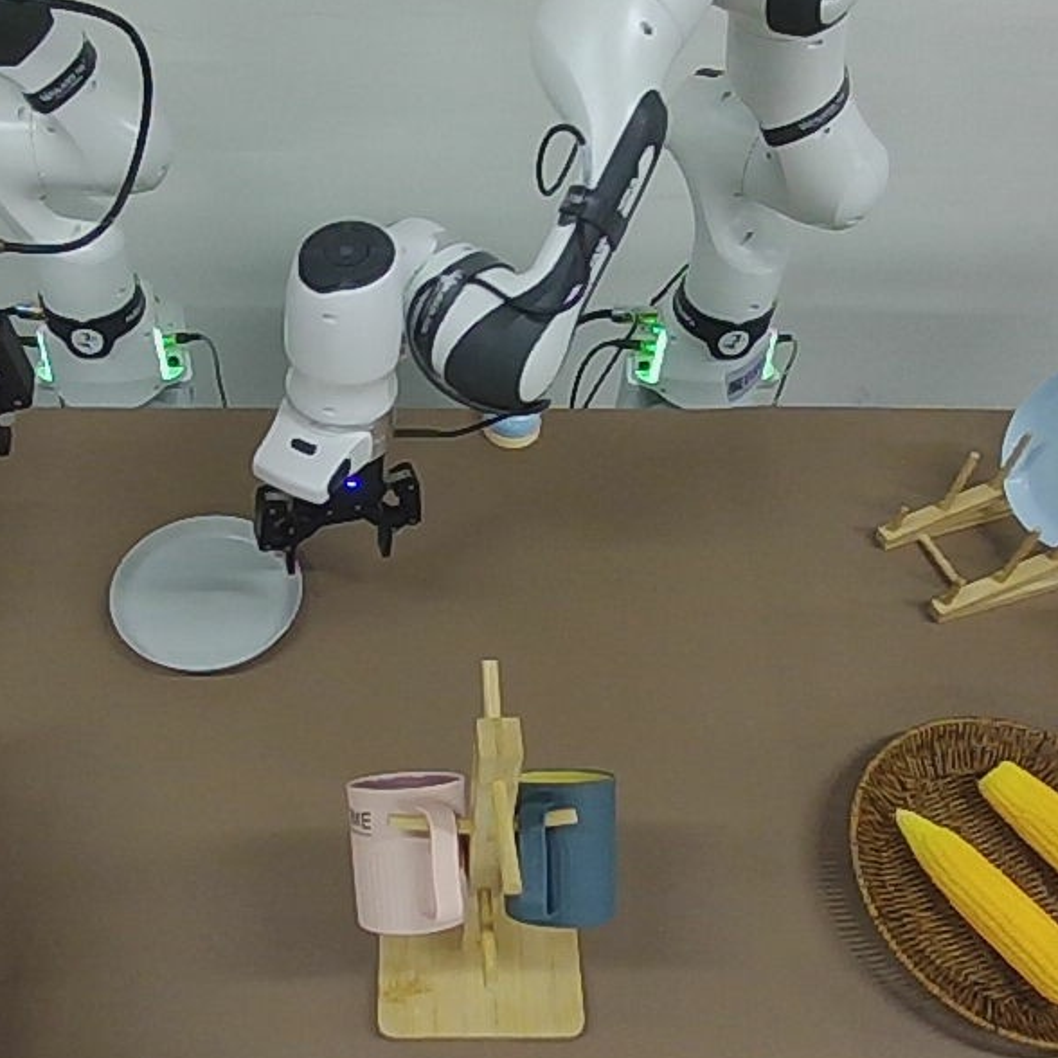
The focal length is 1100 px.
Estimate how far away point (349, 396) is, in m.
0.834
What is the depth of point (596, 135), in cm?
79.4
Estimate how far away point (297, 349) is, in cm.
81.0
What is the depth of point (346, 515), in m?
0.990
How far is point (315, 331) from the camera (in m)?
0.786
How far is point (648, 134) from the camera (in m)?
0.796
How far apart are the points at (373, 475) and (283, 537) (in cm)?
12.0
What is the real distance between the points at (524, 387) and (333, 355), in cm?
14.3
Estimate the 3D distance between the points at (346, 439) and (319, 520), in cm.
13.1
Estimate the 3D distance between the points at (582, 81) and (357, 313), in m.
0.238
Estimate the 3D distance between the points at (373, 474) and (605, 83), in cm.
34.3
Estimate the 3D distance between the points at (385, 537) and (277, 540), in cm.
10.4
